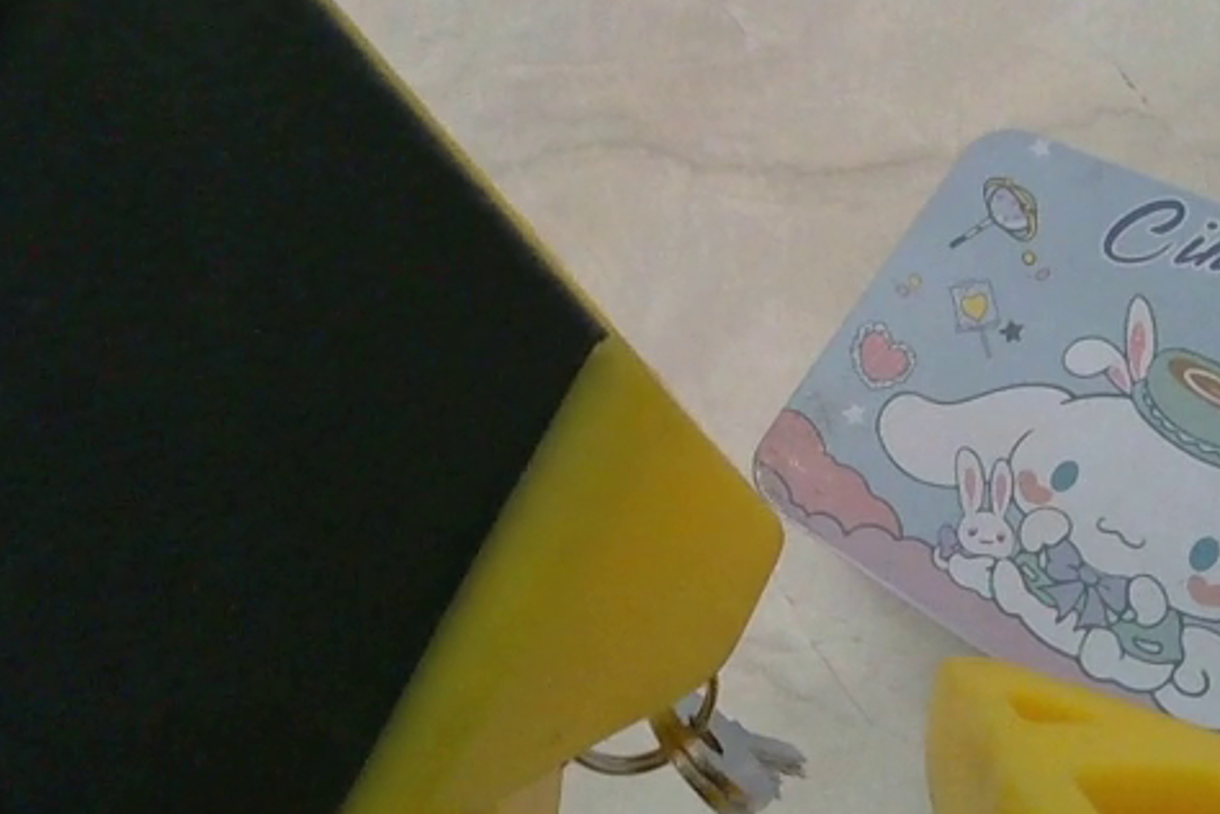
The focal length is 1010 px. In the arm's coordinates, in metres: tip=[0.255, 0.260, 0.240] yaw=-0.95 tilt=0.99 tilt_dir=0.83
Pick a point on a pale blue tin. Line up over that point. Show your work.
Pale blue tin: pixel (1203, 405)
Where the gripper would land: (742, 712)
Offset right in the picture ≈ 0.069 m
Offset up in the picture ≈ 0.085 m
Picture right, in the arm's axes = (cos(yaw), sin(yaw)) = (cos(-0.95), sin(-0.95)) = (0.582, -0.813)
Picture up, in the arm's axes = (-sin(yaw), cos(yaw)) = (0.813, 0.582)
Move = offset right · picture right + offset up · picture up = 0.069 · (0.582, -0.813) + 0.085 · (0.813, 0.582) = (0.109, -0.007) m
Target = tip + move = (0.255, 0.260) + (0.109, -0.007) = (0.364, 0.253) m
Length of the move = √(0.109² + (-0.007)²) = 0.109 m
Lined up before the move (within 0.02 m)? 0.109 ≥ 0.02, so no
